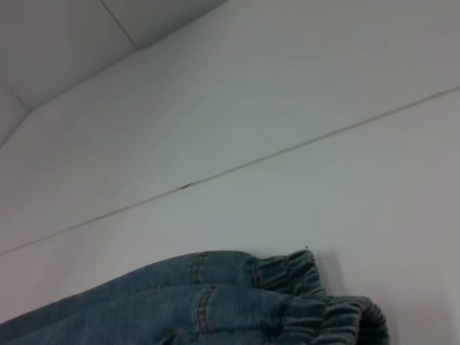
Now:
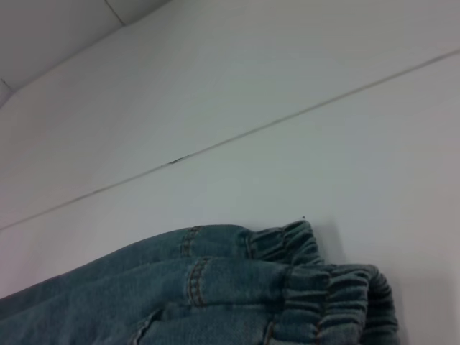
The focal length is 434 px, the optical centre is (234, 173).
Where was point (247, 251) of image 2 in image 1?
[253, 278]
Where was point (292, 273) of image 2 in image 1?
[292, 303]
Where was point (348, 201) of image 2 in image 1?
[349, 231]
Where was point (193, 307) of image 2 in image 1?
[200, 334]
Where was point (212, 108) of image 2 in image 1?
[221, 134]
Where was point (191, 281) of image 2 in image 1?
[199, 309]
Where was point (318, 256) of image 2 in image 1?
[319, 285]
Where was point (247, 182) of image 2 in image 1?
[254, 209]
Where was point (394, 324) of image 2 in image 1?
out of view
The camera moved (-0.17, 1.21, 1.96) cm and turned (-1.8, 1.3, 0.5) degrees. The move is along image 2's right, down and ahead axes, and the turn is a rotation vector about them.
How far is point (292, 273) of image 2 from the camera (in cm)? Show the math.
Match in image 1: (292, 303)
Lens distortion: small
Without the rotation = (292, 303) rotated by (1.8, -1.3, -0.5) degrees = (283, 287)
Shift in y = 287 - 273 = 14 px
Pixels from centre = 287 - 173 = 114 px
Depth = (focal length · move down - pixels from centre · move ahead) / shift = (434 · 1.21 - 114 · 1.96) / 14 = (525.14 - 223.44) / 14 = 301.7 / 14 = 21.6 cm
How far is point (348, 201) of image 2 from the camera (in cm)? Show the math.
Match in image 1: (349, 231)
Lens distortion: small
Without the rotation = (349, 231) rotated by (1.8, -1.3, -0.5) degrees = (339, 216)
Shift in y = 216 - 201 = 15 px
Pixels from centre = 216 - 173 = 43 px
Depth = (focal length · move down - pixels from centre · move ahead) / shift = (434 · 1.21 - 43 · 1.96) / 15 = (525.14 - 84.28) / 15 = 440.86 / 15 = 29.4 cm
